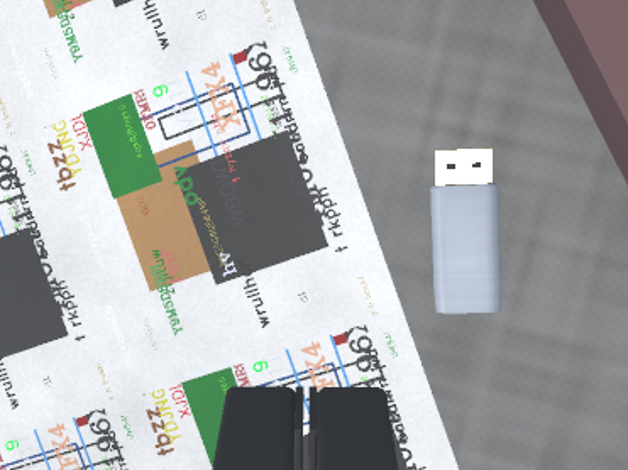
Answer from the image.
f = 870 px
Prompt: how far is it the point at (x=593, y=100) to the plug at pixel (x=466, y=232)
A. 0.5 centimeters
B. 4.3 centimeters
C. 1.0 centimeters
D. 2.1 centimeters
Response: B. 4.3 centimeters

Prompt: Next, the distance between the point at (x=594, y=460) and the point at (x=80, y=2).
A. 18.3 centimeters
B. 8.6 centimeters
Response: A. 18.3 centimeters

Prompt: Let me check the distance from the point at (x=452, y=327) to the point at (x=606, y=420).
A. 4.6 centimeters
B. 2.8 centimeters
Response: A. 4.6 centimeters

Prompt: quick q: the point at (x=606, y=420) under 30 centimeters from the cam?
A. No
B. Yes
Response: B. Yes

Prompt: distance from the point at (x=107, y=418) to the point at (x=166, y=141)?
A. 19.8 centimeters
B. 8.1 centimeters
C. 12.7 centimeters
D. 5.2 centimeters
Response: B. 8.1 centimeters

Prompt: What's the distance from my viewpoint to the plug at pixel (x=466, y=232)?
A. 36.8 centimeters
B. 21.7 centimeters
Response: B. 21.7 centimeters

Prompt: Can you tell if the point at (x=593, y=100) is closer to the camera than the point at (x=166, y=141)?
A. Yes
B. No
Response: A. Yes

